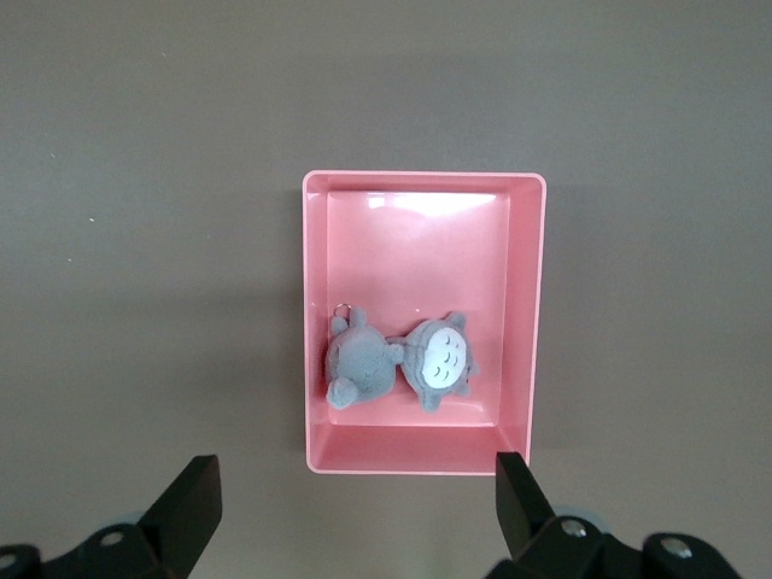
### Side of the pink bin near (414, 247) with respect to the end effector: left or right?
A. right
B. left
A.

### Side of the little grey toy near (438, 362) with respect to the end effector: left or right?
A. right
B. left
A.

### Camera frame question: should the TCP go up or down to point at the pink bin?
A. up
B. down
A.

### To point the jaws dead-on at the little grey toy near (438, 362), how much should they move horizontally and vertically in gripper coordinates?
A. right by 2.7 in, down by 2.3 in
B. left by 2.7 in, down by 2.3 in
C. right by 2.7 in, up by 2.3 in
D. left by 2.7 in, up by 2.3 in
A.

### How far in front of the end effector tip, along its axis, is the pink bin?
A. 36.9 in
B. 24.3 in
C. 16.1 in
C.

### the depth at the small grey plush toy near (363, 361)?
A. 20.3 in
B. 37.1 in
A.

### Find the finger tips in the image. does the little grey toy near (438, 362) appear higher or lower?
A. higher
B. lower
A.

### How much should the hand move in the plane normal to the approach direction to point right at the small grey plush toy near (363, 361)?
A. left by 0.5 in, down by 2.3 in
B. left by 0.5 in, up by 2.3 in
A.

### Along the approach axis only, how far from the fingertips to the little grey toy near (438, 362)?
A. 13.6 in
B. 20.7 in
A.

